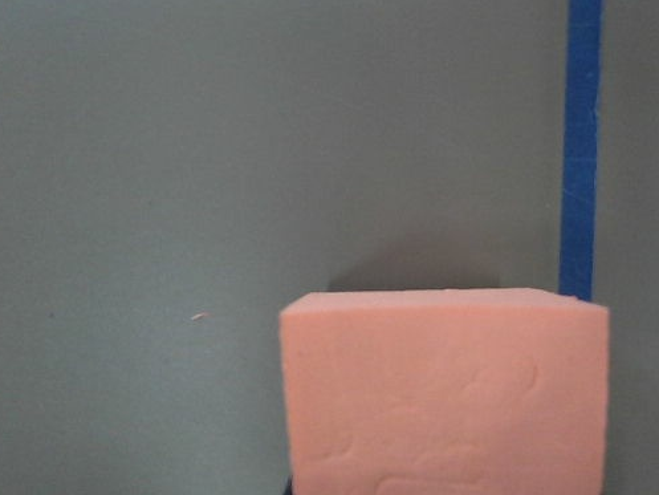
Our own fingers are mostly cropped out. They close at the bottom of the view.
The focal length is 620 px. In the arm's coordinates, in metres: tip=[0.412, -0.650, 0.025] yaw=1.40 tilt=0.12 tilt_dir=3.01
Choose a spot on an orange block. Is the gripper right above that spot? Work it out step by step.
Orange block: pixel (447, 408)
Where the gripper would land: (433, 486)
Error right in the picture ~ 0.001 m
Error up in the picture ~ 0.030 m
Picture right, in the arm's axes = (cos(yaw), sin(yaw)) = (cos(1.40), sin(1.40)) = (0.170, 0.985)
Picture up, in the arm's axes = (-sin(yaw), cos(yaw)) = (-0.985, 0.170)
Move = error right * picture right + error up * picture up = 0.001 * (0.170, 0.985) + 0.030 * (-0.985, 0.170) = (-0.029, 0.006) m
New position = tip + move = (0.412, -0.650) + (-0.029, 0.006) = (0.383, -0.644) m
Distance to move = sqrt((-0.029)**2 + 0.006**2) = 0.030 m
Lined up (within 0.02 m)? 0.030 >= 0.02, so no
